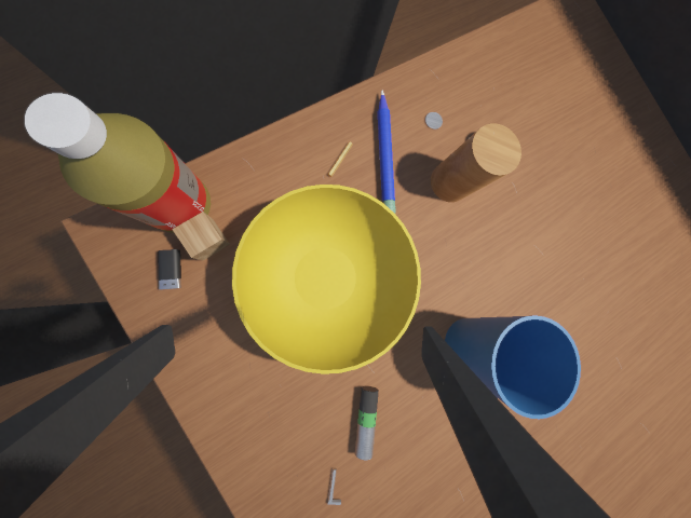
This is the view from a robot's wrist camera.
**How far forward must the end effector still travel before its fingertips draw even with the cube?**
about 165 millimeters

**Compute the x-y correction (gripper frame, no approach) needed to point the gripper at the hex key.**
5 millimeters to the right; 240 millimeters down

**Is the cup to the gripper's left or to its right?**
right

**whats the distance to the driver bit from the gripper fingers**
about 257 millimeters

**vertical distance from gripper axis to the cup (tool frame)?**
113 millimeters down

